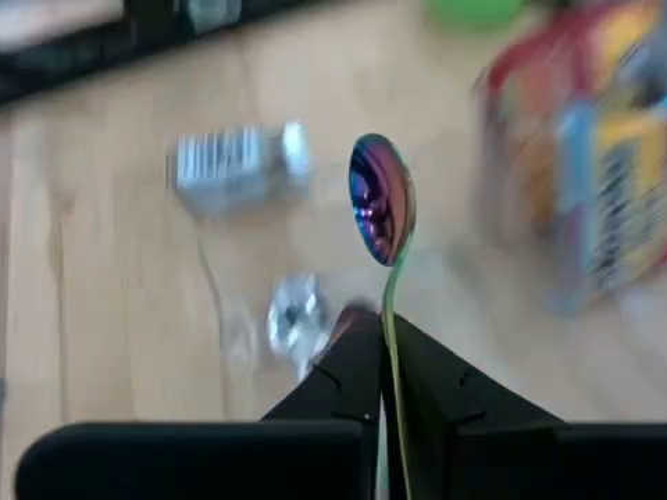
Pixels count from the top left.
Is it the point at (50, 120) or the point at (456, 277) that's farther from the camera? Use a full sentence.
=> Between the point at (456, 277) and the point at (50, 120), the one that lies farther from the camera is the point at (50, 120).
Is it the point at (274, 56) or the point at (89, 313) that's farther from the camera? Use a full sentence.
=> Between the point at (89, 313) and the point at (274, 56), the one that lies farther from the camera is the point at (274, 56).
Is it the point at (427, 425) or the point at (14, 284) that's farther from the camera? Use a full sentence.
=> Between the point at (14, 284) and the point at (427, 425), the one that lies farther from the camera is the point at (14, 284).
Say the depth of the point at (318, 120). Use a full sentence.
=> The z-distance from the camera to the point at (318, 120) is 16.2 inches.
The point at (274, 56) to the point at (427, 425), how far? Use a full sentence.
=> Going straight from the point at (274, 56) to the point at (427, 425) covers 18.0 inches.
